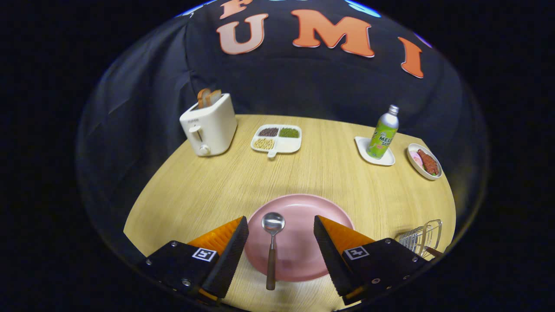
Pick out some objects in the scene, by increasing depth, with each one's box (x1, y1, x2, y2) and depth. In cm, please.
- pink plate: [245, 194, 353, 282], 19.6 cm
- metal spoon: [261, 212, 285, 290], 24.4 cm
- green bottle: [367, 105, 399, 159], 30.0 cm
- bread slice: [197, 88, 211, 109], 34.2 cm
- white toaster: [180, 93, 237, 156], 34.4 cm
- white divided dish: [251, 124, 302, 158], 43.8 cm
- white divided dish: [355, 136, 395, 166], 45.6 cm

